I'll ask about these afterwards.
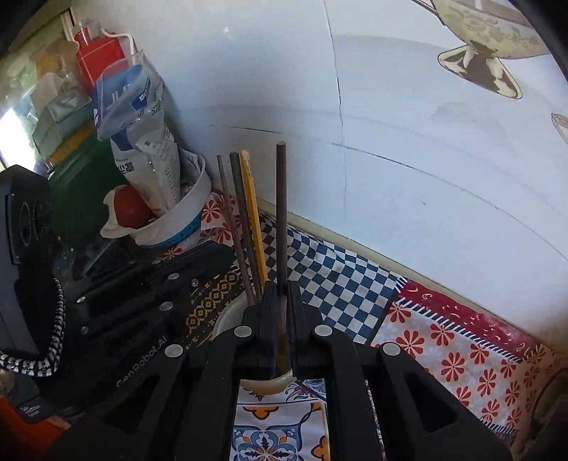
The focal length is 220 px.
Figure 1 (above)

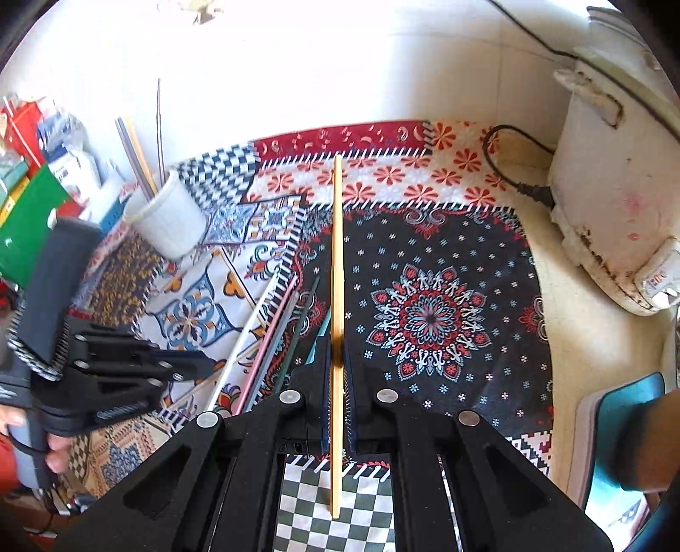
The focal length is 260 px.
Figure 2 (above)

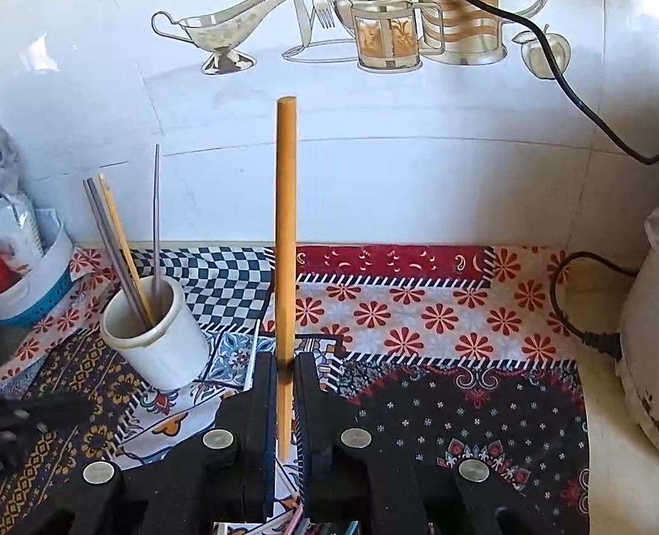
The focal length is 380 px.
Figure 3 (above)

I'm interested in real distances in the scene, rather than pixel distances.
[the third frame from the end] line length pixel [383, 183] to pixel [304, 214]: 13.3 cm
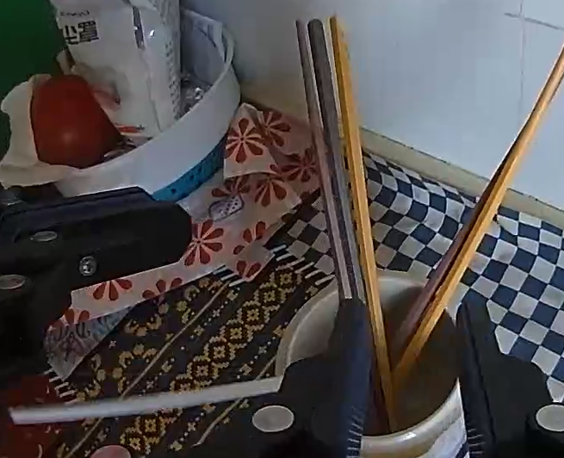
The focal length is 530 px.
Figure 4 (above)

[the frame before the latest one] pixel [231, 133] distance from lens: 35.7 cm
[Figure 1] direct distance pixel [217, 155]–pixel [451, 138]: 31.6 cm
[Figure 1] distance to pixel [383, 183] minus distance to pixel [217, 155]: -15.5 cm
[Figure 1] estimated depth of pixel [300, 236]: 31.4 cm
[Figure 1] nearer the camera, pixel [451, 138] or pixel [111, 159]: pixel [451, 138]
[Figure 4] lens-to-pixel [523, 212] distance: 31.6 cm
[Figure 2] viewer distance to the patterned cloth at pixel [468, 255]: 22.8 cm
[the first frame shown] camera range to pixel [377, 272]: 24.6 cm
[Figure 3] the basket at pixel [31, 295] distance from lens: 39.3 cm
